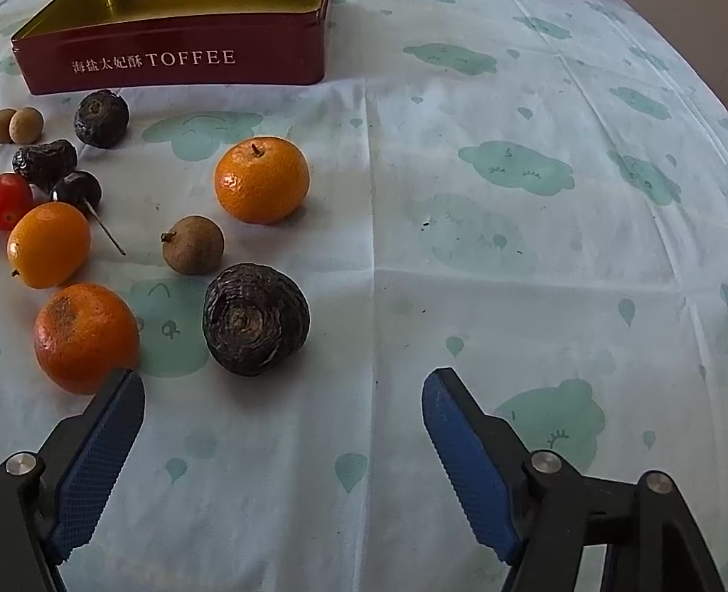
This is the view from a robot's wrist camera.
Out of the desk seen at x=605, y=230 and pixel x=170, y=419, the one further from the camera is the desk seen at x=605, y=230.
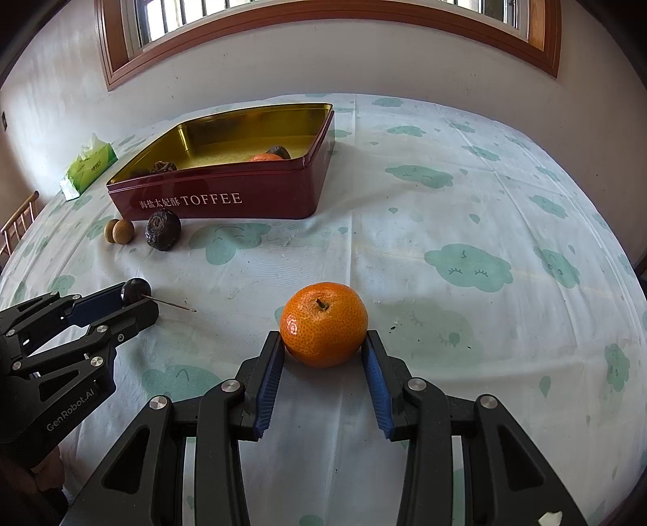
Out of pixel x=402, y=204 and pixel x=309, y=337, the one further from the camera is pixel x=402, y=204.
